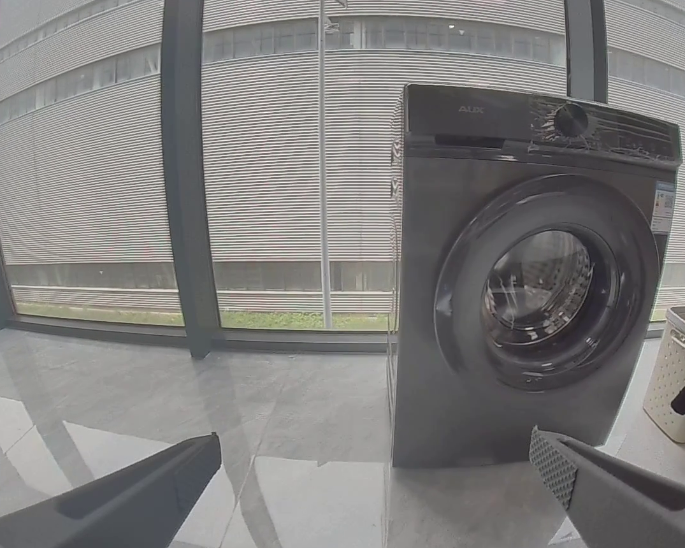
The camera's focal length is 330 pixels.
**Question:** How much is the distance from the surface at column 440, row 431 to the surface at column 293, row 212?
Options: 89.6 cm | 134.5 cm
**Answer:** 89.6 cm

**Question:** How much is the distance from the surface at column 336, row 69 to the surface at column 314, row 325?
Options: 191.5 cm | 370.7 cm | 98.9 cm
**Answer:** 98.9 cm

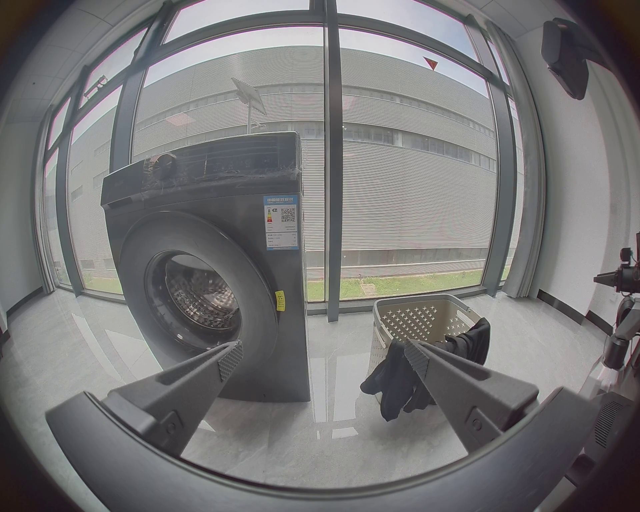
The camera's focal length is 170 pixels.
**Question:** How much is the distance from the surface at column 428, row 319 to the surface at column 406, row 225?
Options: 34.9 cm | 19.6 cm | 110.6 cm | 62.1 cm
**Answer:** 62.1 cm

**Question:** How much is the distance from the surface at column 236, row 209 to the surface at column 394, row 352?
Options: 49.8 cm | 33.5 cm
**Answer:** 49.8 cm

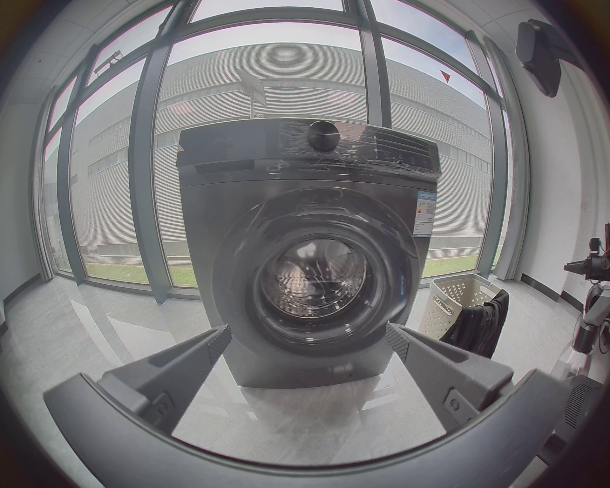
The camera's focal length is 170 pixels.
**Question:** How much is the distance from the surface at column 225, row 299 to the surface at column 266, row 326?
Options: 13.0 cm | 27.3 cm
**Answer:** 13.0 cm

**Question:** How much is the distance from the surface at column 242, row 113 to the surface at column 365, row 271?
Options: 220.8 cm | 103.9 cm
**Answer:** 103.9 cm

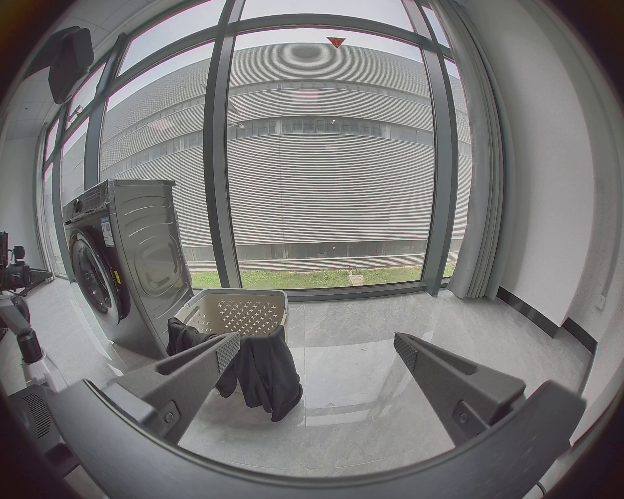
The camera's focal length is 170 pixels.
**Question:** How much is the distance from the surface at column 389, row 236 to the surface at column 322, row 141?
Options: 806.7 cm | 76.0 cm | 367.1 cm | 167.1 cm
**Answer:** 76.0 cm

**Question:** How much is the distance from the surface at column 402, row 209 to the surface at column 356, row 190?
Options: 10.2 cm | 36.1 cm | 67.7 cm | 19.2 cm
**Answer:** 36.1 cm

